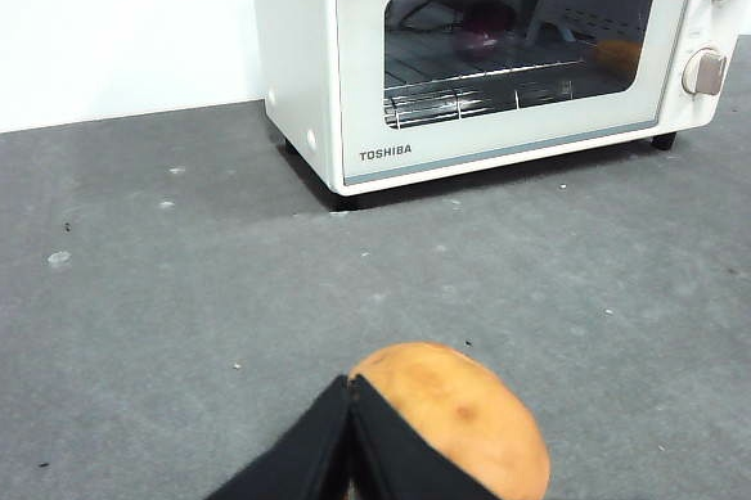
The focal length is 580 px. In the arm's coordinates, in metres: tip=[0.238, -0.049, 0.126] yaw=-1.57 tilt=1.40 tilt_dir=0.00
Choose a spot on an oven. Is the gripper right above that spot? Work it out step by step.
Oven: pixel (494, 64)
Going straight down, the gripper lands: below the picture
Error right in the picture ≈ 0.108 m
Error up in the picture ≈ 0.362 m
Picture right, in the arm's axes = (cos(yaw), sin(yaw)) = (cos(-1.57), sin(-1.57)) = (0.001, -1.000)
Picture up, in the arm's axes = (-sin(yaw), cos(yaw)) = (1.000, 0.001)
Move = error right · picture right + error up · picture up = 0.108 · (0.001, -1.000) + 0.362 · (1.000, 0.001) = (0.362, -0.108) m
Target = tip + move = (0.238, -0.049) + (0.362, -0.108) = (0.600, -0.157) m
Length of the move = √(0.362² + (-0.108)²) = 0.378 m
Lined up (within 0.02 m)? 0.378 ≥ 0.02, so no
